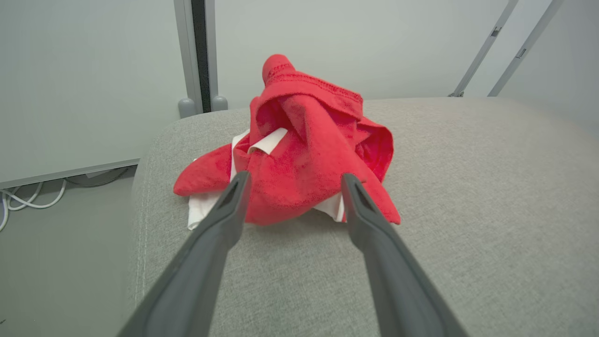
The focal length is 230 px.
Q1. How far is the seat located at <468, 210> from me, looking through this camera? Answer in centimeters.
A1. The camera is 22.8 cm from the seat located at <468, 210>.

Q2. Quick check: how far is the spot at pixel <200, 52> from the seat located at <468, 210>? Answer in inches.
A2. Around 22.4 in, point to point.

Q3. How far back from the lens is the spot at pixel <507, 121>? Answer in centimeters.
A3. Roughly 43.0 cm from the viewpoint.

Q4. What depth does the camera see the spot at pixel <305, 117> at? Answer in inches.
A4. I'd say 5.3 in.

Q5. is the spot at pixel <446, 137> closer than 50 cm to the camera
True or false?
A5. true

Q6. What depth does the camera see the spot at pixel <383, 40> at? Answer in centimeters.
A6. I'd say 66.8 cm.

